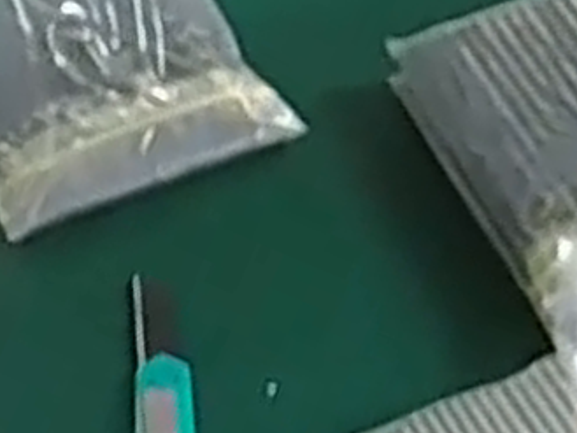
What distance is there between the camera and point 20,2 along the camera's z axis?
2.507 feet

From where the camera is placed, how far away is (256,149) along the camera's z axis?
0.70 m

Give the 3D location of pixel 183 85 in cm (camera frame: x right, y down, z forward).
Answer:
(-5.4, -6.8, 72.0)

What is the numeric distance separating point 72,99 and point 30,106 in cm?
2.6

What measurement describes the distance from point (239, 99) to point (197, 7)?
0.235ft

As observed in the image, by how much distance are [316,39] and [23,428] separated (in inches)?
10.19

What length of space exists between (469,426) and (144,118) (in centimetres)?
23.6

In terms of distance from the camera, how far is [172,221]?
0.69m

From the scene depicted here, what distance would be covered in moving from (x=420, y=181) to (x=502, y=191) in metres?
0.07

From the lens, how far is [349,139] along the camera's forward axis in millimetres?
710

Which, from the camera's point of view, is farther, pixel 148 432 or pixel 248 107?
pixel 248 107

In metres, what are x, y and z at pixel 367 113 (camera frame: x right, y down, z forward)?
(0.041, -0.053, 0.720)

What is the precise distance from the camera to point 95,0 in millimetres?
759

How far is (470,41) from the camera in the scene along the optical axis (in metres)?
0.70

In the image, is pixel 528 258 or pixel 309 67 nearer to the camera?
pixel 528 258

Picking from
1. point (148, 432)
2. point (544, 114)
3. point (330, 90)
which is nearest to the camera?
point (148, 432)

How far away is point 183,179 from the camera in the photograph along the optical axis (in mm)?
691

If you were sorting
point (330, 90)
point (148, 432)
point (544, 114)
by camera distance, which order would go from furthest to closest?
point (330, 90) → point (544, 114) → point (148, 432)

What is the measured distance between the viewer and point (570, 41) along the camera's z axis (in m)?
0.69

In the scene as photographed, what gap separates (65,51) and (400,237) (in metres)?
0.20

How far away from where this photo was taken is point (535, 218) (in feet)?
2.02

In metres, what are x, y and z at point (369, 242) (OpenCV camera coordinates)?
(0.040, 0.013, 0.685)

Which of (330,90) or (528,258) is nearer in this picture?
(528,258)
